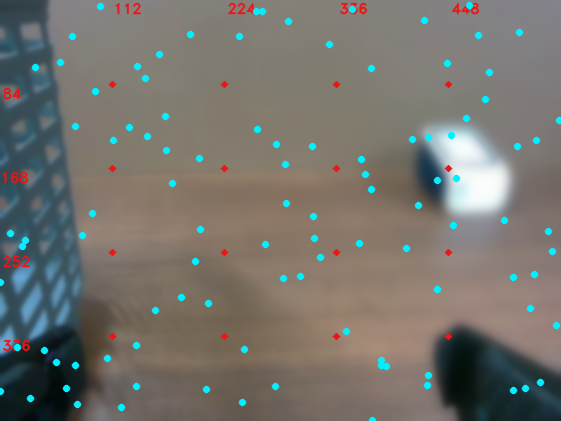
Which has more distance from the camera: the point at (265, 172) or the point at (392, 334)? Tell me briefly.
My answer is the point at (265, 172).
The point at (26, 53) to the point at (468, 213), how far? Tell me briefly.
approx 52 cm
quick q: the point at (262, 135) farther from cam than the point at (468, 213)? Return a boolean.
true
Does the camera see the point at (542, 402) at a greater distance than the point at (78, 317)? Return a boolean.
false
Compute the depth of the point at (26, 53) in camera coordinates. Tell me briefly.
Its depth is about 21 cm.
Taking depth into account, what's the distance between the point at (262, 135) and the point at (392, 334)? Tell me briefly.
They're about 38 cm apart.
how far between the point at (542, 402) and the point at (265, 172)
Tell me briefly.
My estimate is 58 cm.
